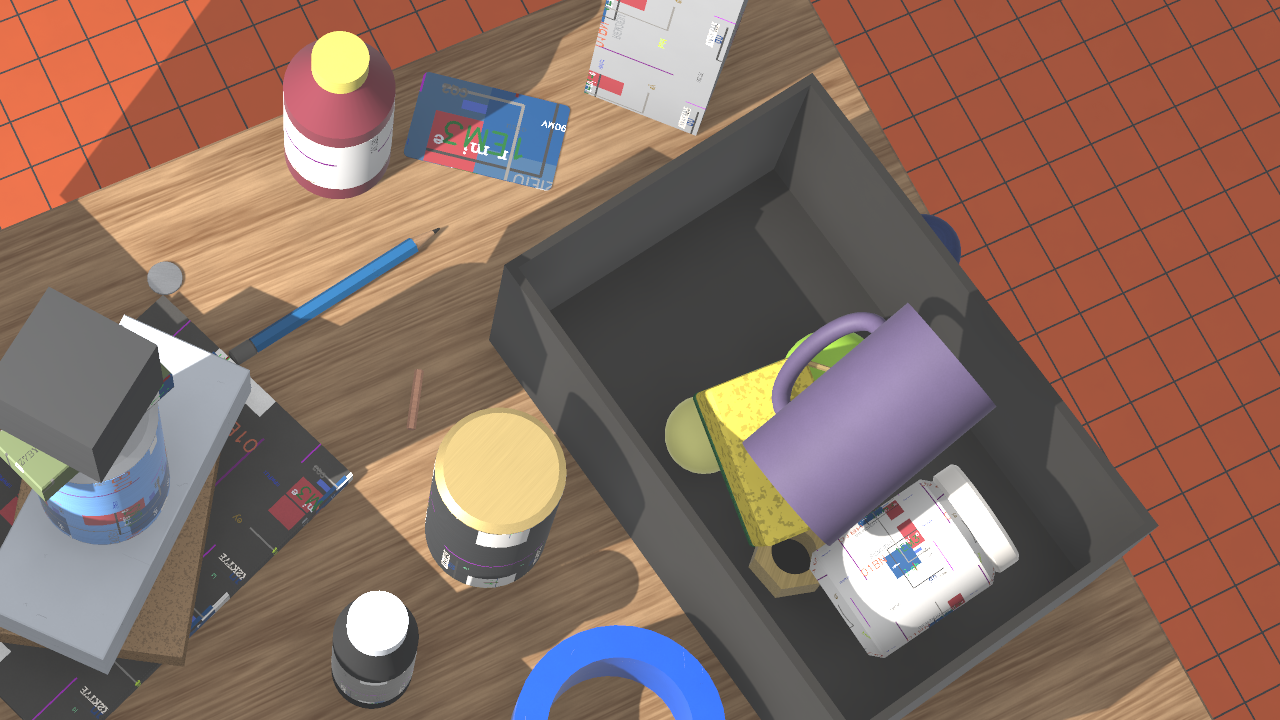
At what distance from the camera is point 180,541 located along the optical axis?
4.535ft

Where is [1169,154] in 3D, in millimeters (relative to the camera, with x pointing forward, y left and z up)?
(2521, -503, 195)

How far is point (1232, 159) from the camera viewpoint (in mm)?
2527

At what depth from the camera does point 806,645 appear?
1.44 meters

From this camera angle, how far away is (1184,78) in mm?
2549

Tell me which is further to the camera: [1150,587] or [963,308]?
[1150,587]

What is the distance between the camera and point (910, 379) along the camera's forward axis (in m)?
1.31

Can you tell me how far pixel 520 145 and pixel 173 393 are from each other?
0.866ft

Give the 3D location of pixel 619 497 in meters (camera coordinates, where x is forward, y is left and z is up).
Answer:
(1.420, 0.011, -0.074)

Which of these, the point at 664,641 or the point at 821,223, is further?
the point at 821,223

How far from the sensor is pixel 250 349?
1445mm

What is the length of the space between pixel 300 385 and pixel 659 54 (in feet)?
0.88

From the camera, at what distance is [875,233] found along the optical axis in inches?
57.04

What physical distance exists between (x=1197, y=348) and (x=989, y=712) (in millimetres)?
1091

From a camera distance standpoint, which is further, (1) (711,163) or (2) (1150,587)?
(2) (1150,587)

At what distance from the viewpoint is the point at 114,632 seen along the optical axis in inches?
52.19

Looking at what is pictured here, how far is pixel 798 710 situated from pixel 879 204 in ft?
0.90
